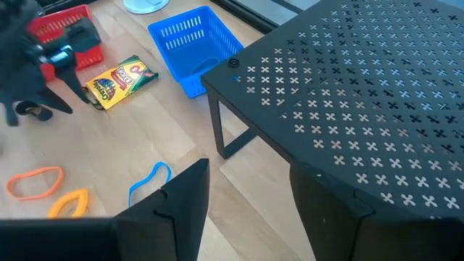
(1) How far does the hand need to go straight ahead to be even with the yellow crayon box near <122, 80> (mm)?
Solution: 303
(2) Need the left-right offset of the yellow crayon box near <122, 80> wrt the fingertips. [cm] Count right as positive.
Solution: -19.6
